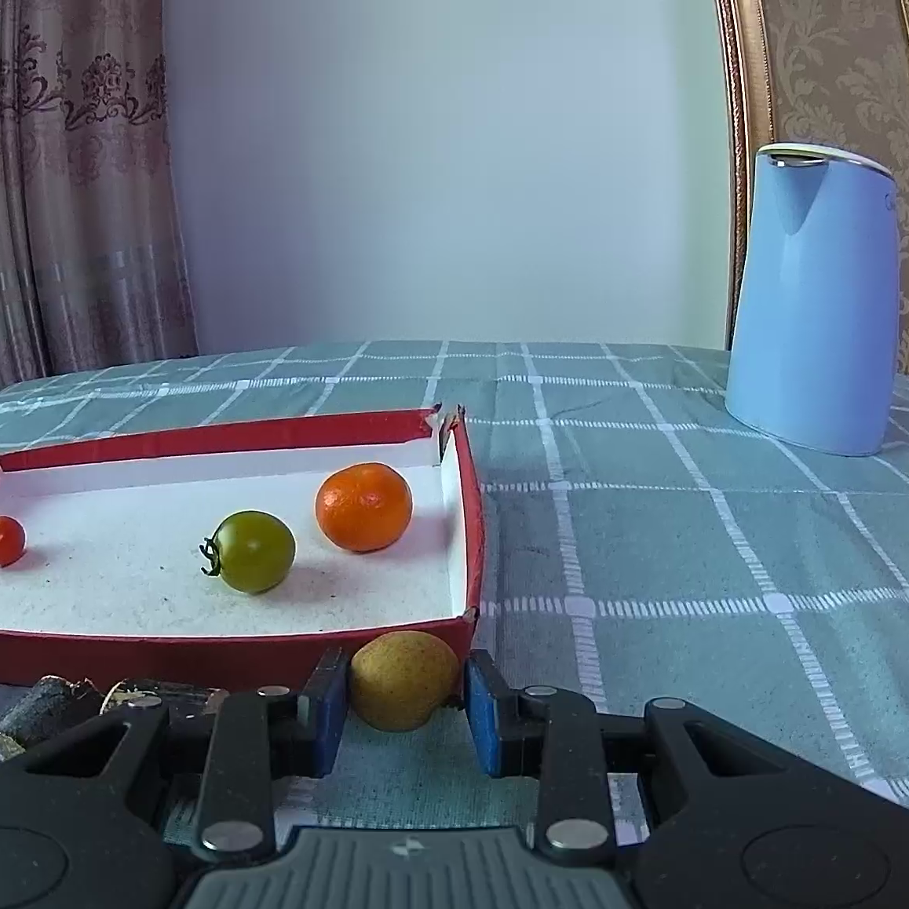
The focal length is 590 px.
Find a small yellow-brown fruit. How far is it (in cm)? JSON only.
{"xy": [403, 680], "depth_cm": 12.7}
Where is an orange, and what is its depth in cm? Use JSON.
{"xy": [363, 507], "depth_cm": 25.8}
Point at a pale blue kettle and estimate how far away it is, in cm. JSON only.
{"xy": [813, 299], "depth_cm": 32.3}
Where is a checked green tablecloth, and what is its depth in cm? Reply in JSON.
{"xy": [727, 550], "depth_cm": 25.2}
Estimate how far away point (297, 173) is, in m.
1.08
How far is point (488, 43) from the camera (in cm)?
81.8
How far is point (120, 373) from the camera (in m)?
0.66
